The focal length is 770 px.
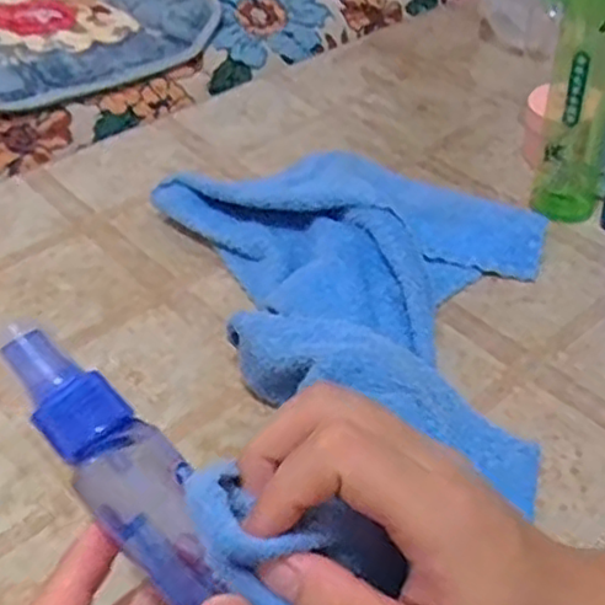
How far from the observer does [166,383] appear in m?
0.48

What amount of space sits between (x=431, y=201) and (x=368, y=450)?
371mm

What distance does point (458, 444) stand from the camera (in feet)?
1.33

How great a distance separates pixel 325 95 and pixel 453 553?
58.0 centimetres

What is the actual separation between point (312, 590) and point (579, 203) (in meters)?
0.43

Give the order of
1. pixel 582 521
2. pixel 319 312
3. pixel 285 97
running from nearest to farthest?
pixel 582 521, pixel 319 312, pixel 285 97

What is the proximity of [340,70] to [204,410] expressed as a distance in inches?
16.82

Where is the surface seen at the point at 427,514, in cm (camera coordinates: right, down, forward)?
(3.6, 6.1, 21.6)

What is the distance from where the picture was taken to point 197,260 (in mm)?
566

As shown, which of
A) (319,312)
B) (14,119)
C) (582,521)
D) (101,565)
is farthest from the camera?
(14,119)

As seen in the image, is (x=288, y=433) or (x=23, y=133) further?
(x=23, y=133)

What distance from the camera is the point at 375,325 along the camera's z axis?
0.45 meters

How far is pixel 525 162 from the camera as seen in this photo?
617mm

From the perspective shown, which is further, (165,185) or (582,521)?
(165,185)

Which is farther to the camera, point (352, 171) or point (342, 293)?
point (352, 171)

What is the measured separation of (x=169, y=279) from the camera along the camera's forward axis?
55.1 cm

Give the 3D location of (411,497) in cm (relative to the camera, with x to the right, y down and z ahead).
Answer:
(3.1, 5.6, 21.7)

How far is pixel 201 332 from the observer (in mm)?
512

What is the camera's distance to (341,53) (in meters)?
0.80

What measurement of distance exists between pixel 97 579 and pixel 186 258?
1.135 feet

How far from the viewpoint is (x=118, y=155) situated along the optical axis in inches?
26.79

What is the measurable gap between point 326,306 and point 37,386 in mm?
223

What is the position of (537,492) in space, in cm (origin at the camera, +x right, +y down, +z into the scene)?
(12.4, 10.0, 39.1)
